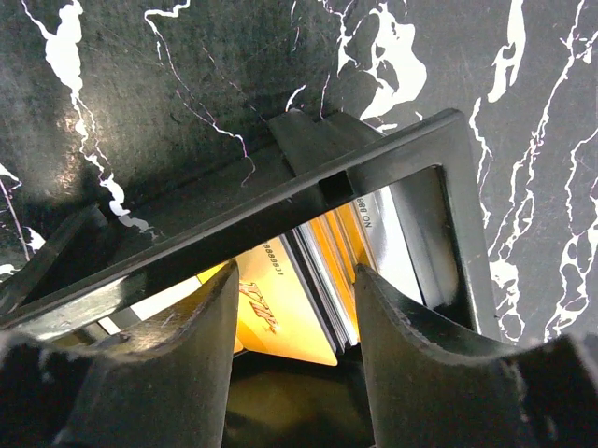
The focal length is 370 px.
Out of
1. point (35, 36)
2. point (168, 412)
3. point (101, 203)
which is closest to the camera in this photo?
point (168, 412)

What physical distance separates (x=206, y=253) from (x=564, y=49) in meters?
0.184

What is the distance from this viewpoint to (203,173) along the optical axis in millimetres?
156

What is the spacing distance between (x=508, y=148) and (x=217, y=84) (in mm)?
143

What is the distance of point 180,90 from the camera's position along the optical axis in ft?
0.459

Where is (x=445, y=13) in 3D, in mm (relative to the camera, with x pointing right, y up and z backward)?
(58, 87, -147)

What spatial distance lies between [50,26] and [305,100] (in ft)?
0.303

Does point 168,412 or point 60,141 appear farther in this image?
point 60,141

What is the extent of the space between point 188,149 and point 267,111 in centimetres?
3.6

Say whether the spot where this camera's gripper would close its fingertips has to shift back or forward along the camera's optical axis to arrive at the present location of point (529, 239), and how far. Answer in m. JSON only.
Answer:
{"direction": "forward", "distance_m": 0.063}

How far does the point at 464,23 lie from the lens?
0.493 feet

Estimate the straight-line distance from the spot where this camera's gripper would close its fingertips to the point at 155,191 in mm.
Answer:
70

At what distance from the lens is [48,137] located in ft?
0.453

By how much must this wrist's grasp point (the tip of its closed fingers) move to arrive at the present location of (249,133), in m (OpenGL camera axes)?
(-0.020, 0.059, -0.003)

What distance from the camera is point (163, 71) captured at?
13.6cm

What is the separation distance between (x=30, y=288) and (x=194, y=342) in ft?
0.195

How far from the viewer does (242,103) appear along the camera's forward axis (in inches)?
5.78

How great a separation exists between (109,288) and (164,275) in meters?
0.013

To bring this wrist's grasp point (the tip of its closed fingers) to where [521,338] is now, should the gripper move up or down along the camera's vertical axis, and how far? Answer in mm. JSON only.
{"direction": "down", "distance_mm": 58}

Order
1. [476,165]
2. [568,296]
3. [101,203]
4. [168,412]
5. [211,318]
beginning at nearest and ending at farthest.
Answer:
1. [168,412]
2. [211,318]
3. [101,203]
4. [476,165]
5. [568,296]

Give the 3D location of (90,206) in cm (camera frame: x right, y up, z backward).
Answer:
(-8.9, 0.9, -15.1)

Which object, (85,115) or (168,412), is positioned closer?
(168,412)

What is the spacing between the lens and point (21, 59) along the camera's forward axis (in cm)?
12.6

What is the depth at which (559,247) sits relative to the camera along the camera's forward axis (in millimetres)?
221

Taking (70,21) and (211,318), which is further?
(70,21)

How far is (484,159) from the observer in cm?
18.2

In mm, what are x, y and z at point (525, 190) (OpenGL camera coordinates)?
(120, 20, -196)
